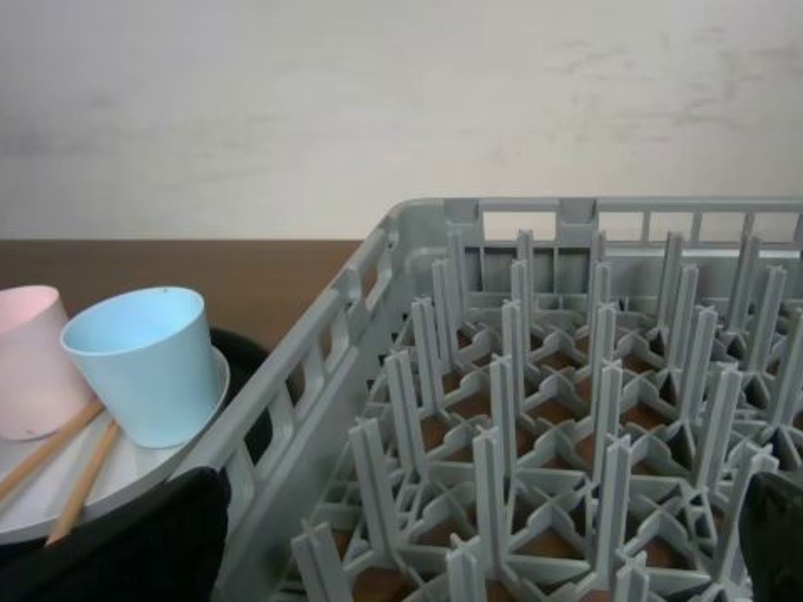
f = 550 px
Figure out whether the pink cup near (19, 383) lies left or right of the hand.
=> Left
How far apart sideways are the gripper tips and the blue cup near (144, 315), and in what direction?
=> Left: 22.0 cm
How far forward must the end effector still travel before its fingertips come level with the pink cup near (19, 383)?
=> 20.7 cm
